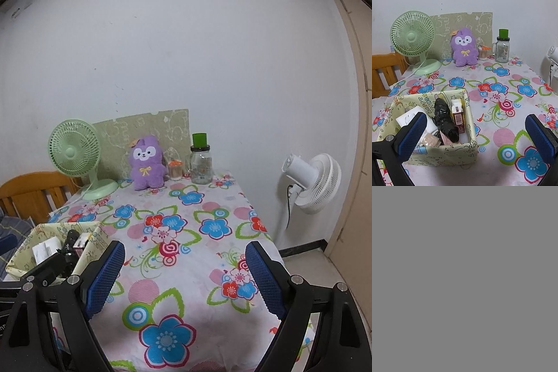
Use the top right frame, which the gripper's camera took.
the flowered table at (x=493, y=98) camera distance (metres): 0.403
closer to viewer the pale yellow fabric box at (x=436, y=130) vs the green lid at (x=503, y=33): pale yellow fabric box
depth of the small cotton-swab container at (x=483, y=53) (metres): 0.678
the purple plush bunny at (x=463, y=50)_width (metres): 0.134
